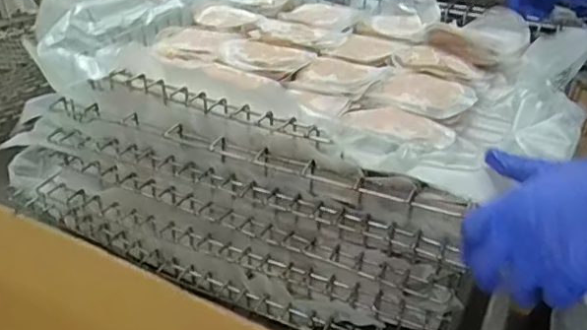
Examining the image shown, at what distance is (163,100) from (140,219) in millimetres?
163

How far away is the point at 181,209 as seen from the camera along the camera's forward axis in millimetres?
678

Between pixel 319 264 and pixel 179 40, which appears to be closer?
pixel 319 264

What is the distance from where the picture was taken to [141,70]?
24.04 inches

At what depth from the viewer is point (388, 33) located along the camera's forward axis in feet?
2.535

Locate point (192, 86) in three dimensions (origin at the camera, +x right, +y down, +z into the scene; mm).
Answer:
(-101, -79, 597)

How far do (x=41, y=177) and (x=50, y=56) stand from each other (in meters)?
0.186

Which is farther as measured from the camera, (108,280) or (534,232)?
(108,280)

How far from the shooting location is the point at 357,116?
1.928 ft

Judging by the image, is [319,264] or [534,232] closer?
[534,232]

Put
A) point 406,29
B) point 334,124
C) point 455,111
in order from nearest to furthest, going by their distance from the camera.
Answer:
point 334,124 < point 455,111 < point 406,29

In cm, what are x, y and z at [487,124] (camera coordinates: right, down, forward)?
(20.8, -4.3, 63.4)

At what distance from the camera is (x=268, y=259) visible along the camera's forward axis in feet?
2.150

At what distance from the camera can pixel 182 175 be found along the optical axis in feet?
2.164

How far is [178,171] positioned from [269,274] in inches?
5.93

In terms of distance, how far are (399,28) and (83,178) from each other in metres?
0.461

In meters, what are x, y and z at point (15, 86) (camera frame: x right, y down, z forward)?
(-0.405, -0.115, 0.871)

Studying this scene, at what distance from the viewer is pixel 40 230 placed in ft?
1.694

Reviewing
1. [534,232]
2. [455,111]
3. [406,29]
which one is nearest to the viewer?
[534,232]

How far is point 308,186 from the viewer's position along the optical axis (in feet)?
1.963

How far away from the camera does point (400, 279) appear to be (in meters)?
0.598

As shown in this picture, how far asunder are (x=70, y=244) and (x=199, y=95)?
0.186 metres

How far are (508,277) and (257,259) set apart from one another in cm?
32.1
